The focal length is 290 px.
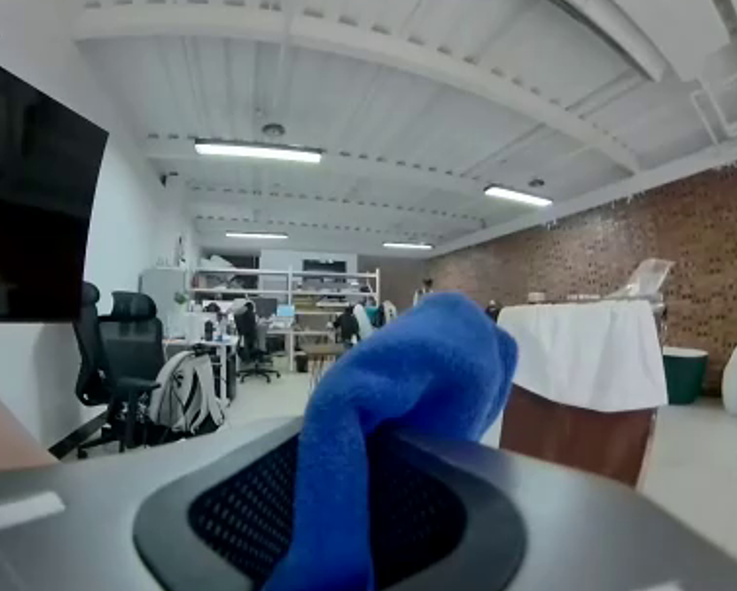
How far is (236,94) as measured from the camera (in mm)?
2079

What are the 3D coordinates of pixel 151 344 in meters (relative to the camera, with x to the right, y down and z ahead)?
(-1.361, 0.329, 1.565)

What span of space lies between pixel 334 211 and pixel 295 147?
205.1 centimetres

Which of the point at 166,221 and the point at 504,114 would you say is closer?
the point at 504,114

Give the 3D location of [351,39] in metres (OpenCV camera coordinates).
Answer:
(-0.071, -1.653, 1.521)

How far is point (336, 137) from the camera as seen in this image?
2.894 metres

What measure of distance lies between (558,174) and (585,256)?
121.6 cm

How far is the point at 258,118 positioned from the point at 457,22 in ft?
6.399

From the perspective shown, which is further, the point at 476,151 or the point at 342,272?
the point at 342,272

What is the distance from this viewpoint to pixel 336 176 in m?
3.680

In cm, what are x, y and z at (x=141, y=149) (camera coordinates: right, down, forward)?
(-245.3, -158.4, 243.0)

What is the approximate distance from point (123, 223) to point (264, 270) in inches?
90.01

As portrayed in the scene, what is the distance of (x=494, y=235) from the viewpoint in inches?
199.98

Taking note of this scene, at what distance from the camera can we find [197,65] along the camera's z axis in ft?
5.457

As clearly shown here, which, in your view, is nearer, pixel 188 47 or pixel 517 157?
pixel 188 47

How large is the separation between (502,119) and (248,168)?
2970 millimetres

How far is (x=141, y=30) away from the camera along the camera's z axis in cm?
107.5

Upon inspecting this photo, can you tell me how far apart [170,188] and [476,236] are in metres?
5.082

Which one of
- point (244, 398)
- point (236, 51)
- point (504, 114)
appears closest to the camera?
point (236, 51)

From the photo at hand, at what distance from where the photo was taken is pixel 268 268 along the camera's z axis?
4.393 metres

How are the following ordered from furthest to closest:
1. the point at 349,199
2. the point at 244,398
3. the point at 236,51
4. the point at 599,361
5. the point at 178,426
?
the point at 349,199, the point at 244,398, the point at 236,51, the point at 178,426, the point at 599,361

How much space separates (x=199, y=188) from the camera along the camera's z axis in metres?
3.708

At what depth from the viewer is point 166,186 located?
128.09 inches
